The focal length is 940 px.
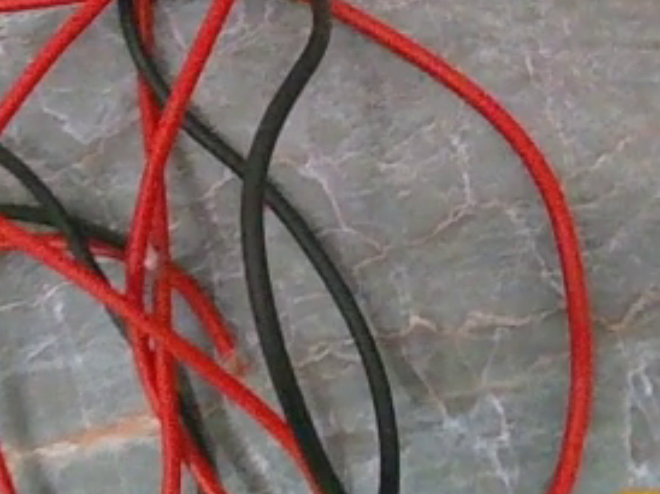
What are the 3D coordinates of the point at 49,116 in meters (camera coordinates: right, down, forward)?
(-0.056, -0.026, 0.184)

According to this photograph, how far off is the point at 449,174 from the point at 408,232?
0.49 inches

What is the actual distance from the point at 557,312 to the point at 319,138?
51 mm

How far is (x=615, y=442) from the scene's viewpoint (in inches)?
6.23

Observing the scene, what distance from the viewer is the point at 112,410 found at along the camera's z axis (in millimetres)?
180

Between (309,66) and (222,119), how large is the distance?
2.5cm

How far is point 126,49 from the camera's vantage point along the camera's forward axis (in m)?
0.180

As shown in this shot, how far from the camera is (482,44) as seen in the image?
164mm

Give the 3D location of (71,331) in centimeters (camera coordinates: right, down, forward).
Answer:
(-5.0, 1.6, 18.2)

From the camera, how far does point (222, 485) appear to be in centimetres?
17.5

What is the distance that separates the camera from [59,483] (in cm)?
18.3

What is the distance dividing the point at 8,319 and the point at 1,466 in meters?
0.028

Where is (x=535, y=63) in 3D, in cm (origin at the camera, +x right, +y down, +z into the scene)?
(3.5, -3.2, 16.2)

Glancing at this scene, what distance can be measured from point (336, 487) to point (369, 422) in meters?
0.023

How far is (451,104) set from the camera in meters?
0.165

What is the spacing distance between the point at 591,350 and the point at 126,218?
88 mm

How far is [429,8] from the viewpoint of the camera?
6.53 inches

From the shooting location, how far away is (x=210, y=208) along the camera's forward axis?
17.6cm
